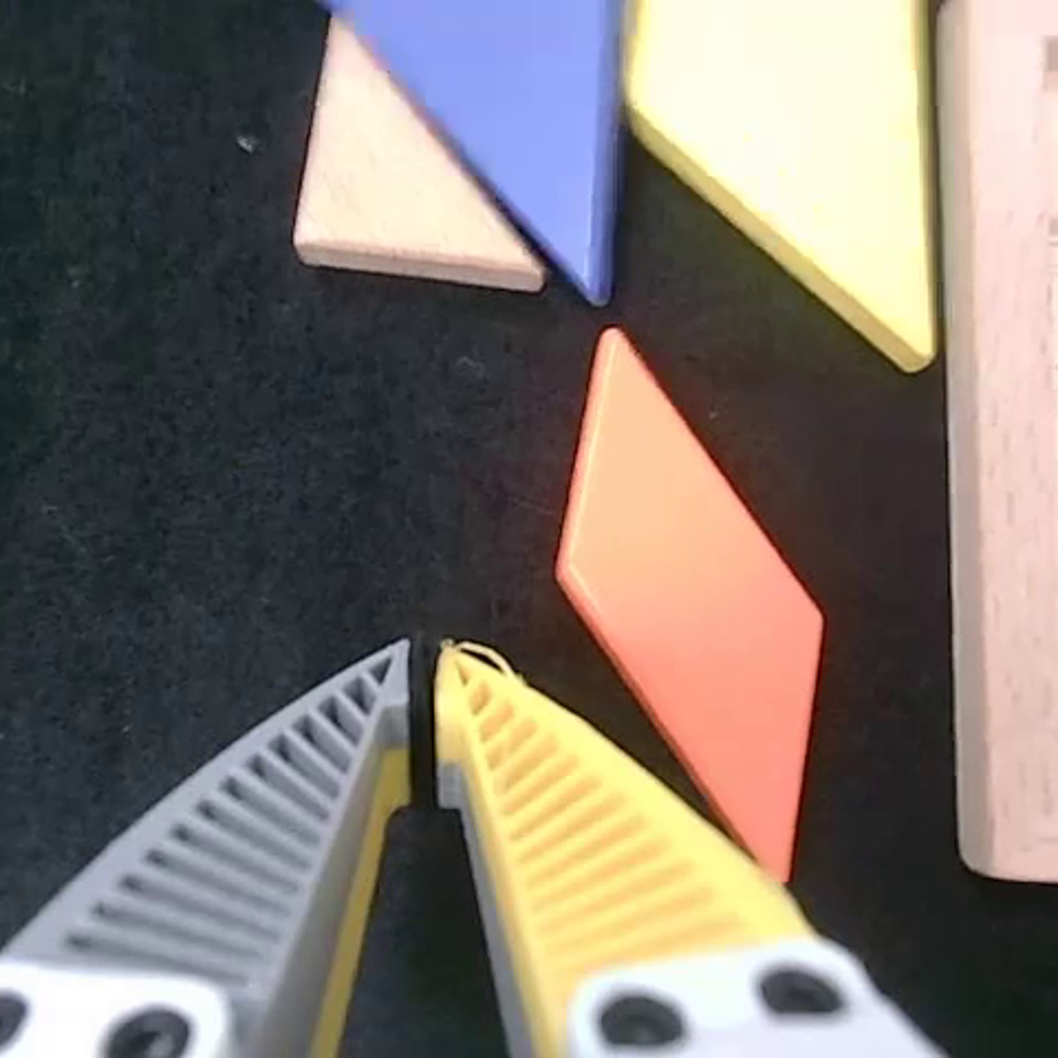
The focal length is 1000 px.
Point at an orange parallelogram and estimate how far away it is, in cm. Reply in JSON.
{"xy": [695, 598], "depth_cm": 13.2}
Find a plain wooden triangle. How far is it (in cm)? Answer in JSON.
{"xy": [389, 210], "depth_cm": 14.0}
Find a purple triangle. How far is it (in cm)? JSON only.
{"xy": [519, 113], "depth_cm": 14.0}
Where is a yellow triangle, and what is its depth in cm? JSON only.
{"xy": [794, 133], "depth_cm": 14.3}
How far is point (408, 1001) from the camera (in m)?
0.134
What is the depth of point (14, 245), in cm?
14.7
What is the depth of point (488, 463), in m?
0.141
